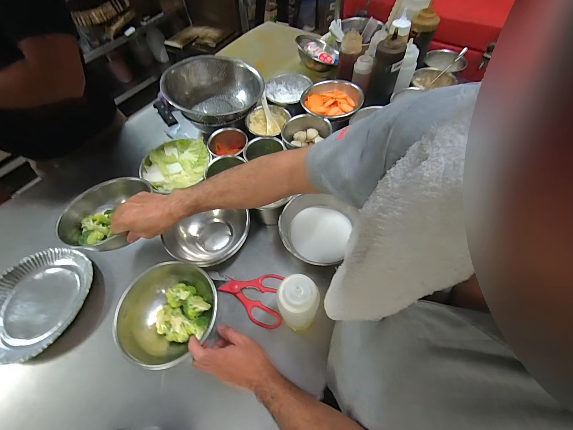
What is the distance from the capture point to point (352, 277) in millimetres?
242

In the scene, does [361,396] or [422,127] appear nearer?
[422,127]

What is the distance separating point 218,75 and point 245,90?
94 millimetres

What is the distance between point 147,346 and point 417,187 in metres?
0.488

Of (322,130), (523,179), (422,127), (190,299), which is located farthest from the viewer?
(322,130)

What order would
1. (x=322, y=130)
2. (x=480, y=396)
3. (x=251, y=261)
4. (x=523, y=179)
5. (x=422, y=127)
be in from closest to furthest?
(x=523, y=179)
(x=480, y=396)
(x=422, y=127)
(x=251, y=261)
(x=322, y=130)

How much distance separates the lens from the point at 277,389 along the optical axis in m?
0.365

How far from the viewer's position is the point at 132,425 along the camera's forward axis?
0.421 m

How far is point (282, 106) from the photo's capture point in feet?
2.199

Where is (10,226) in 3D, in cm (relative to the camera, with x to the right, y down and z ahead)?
(-70.8, 3.0, 64.2)

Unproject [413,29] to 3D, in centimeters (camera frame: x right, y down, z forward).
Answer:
(32.7, -47.8, 64.3)

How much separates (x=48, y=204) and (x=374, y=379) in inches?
33.82

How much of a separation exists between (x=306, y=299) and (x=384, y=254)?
0.169 metres

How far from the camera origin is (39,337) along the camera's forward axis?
0.472 metres

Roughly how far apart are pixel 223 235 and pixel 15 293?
1.443 feet

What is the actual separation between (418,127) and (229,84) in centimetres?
67.5

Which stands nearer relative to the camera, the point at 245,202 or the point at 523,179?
the point at 523,179

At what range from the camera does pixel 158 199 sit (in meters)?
0.424

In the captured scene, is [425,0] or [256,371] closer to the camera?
[256,371]

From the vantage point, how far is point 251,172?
0.397 m

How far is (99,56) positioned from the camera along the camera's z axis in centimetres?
177.9

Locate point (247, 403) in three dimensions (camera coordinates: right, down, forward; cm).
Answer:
(-6.6, 31.8, 42.3)

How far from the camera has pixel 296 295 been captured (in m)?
0.343
